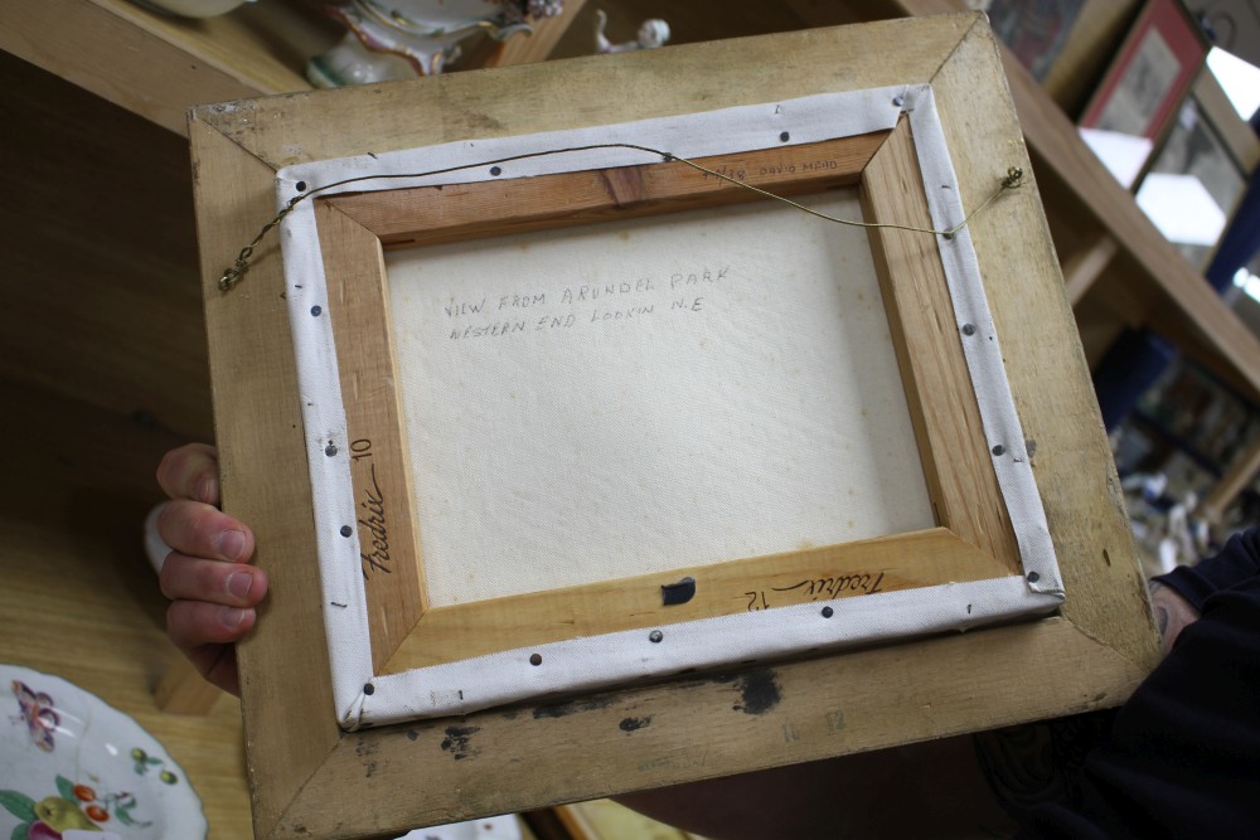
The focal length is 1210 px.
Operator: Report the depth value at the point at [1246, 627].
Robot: Close to 0.536 meters.
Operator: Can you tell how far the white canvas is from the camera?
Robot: That's 0.546 meters.
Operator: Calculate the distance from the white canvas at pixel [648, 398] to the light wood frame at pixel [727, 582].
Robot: 0.090 meters
